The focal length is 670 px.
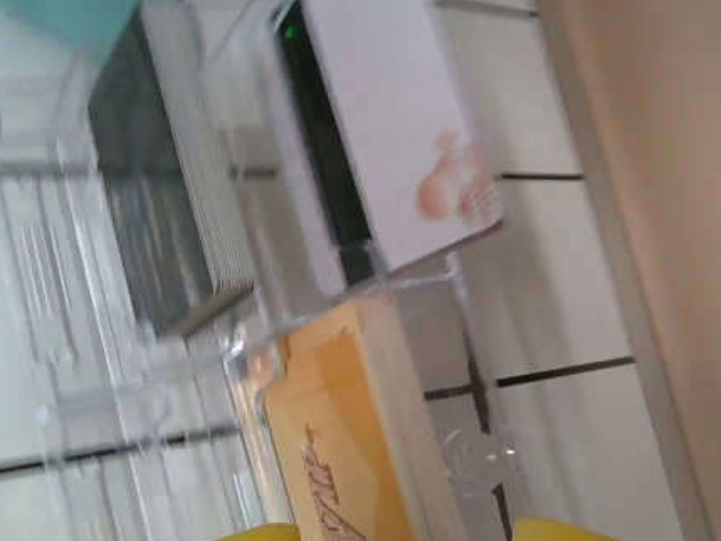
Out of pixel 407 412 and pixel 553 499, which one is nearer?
pixel 407 412

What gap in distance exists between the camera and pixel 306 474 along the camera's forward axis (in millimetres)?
171

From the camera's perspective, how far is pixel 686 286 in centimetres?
33.1

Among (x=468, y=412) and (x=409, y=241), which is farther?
(x=468, y=412)

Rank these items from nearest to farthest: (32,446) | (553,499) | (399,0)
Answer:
(399,0)
(32,446)
(553,499)

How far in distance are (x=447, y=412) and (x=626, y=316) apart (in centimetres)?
12.2

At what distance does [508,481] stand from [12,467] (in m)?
0.183

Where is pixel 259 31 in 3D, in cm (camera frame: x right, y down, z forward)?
(-2.9, -7.0, 20.0)

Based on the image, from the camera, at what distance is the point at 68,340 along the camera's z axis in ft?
0.724

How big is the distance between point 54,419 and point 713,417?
0.961 ft

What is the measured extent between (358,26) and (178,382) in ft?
0.426

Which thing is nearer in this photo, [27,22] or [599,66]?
[27,22]

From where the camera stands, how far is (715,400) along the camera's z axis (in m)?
0.317

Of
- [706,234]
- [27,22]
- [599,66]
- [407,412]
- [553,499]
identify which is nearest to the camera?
[407,412]

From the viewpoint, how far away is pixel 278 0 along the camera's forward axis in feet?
0.647

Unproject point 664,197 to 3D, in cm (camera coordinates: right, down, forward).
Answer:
(16.0, -3.8, 34.4)

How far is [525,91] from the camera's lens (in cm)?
35.6

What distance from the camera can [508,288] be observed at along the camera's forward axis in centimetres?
30.7

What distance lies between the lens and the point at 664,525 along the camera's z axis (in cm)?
30.0

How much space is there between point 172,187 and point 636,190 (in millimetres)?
267

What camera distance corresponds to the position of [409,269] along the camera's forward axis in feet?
0.568

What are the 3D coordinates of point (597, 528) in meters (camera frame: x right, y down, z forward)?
(0.106, 0.115, 0.284)
